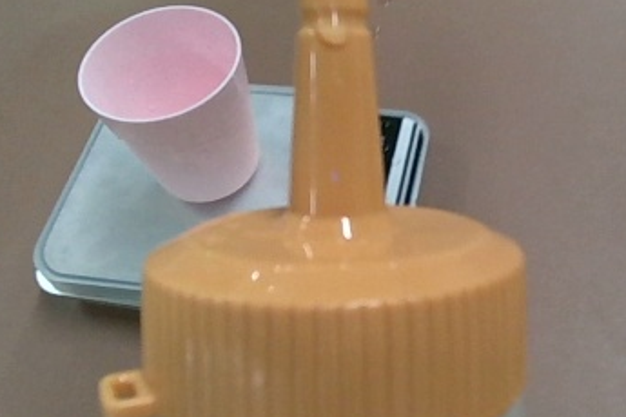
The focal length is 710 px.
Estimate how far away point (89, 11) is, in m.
0.535
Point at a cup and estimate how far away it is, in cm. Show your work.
Position in the image: (162, 77)
Edges: (120, 23), (255, 168)
Size in pixels = sqrt((255 - 120)**2 + (168 - 23)**2) = 198 px
Actual size ~ 9.8 cm
Depth = focal length * actual size / size in pixels = 710 * 9.8 / 198 = 35.1 cm
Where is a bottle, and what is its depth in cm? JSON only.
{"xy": [327, 388], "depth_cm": 7.2}
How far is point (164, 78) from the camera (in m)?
0.374
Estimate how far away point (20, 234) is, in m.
0.425
